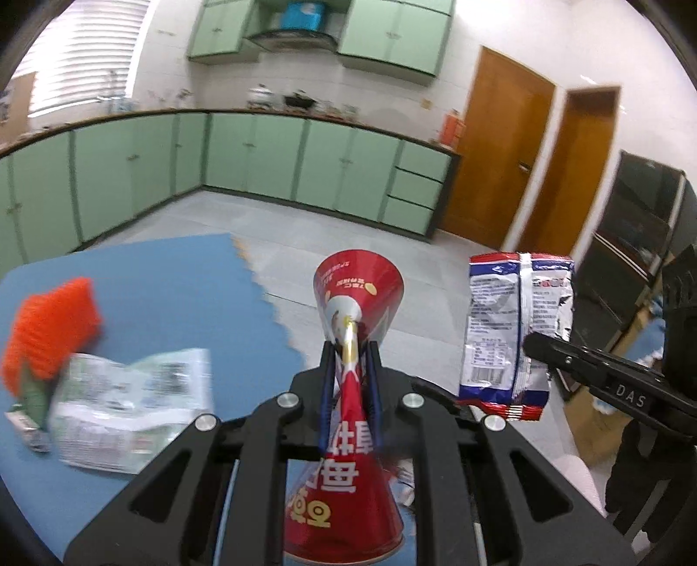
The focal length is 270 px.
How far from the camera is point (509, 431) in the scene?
5.9 centimetres

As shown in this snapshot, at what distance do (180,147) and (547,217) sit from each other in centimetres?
331.9

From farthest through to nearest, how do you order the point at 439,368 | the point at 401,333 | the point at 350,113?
the point at 350,113
the point at 401,333
the point at 439,368

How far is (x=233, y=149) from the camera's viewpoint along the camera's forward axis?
1908mm

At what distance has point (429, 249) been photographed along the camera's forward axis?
2.01 meters

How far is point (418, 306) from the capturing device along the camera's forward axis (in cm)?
131.9

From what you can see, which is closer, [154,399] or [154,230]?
[154,399]

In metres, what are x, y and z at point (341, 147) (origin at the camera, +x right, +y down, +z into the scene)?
(-0.075, -1.036, 1.811)

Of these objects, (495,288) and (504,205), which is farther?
(504,205)

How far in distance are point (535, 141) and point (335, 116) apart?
196.6cm

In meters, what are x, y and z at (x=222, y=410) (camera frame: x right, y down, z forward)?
(-0.106, 0.102, 0.184)

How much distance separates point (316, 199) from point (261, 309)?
1914 millimetres

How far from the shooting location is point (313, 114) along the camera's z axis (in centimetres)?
184.0

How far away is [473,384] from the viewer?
0.555ft

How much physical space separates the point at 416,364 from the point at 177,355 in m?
0.91

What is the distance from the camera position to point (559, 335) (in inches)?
5.51

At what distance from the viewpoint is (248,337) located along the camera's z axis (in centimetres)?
25.6

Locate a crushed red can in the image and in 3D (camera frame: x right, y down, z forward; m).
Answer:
(355,304), at (0.002, 0.008, 0.120)
